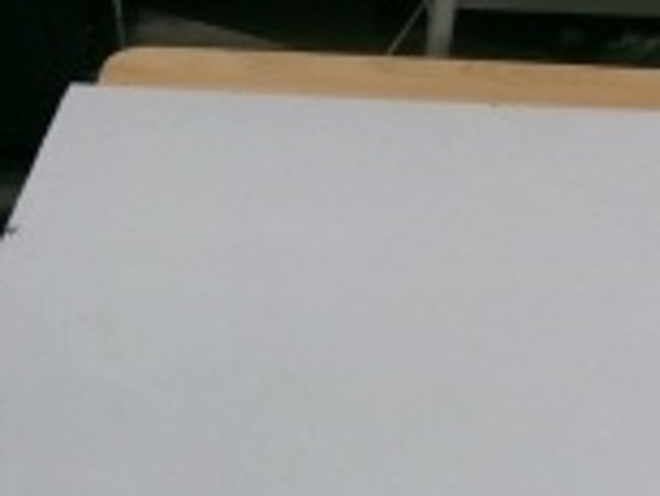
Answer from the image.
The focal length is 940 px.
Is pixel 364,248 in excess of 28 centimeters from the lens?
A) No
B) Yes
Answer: B) Yes
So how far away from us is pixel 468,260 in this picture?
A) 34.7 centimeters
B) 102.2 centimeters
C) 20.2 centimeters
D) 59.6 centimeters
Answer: A) 34.7 centimeters
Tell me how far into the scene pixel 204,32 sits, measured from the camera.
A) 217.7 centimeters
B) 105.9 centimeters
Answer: A) 217.7 centimeters
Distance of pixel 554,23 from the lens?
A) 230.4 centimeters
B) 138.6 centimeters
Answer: A) 230.4 centimeters
